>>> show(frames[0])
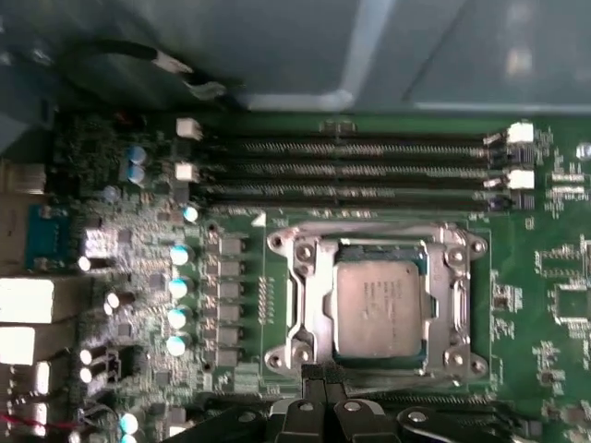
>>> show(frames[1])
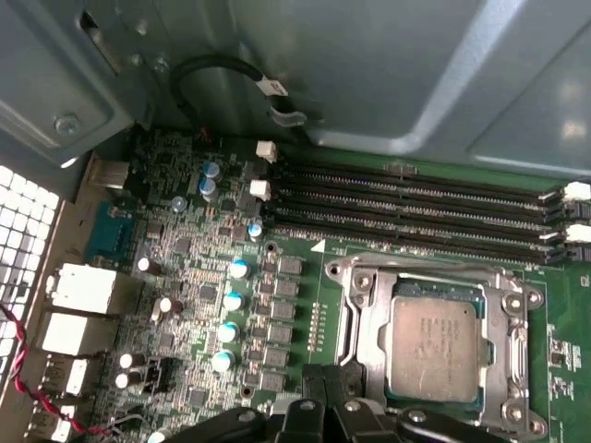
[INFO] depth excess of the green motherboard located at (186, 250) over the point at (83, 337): 36 mm
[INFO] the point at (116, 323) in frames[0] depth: 175 mm
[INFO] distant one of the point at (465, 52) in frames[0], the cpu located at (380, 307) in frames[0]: the cpu located at (380, 307) in frames[0]
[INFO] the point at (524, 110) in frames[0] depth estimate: 170 mm
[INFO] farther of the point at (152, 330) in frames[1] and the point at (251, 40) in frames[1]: the point at (152, 330) in frames[1]
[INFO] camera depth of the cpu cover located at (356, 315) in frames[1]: 165 mm
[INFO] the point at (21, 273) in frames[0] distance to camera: 163 mm
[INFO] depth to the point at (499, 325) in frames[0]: 170 mm
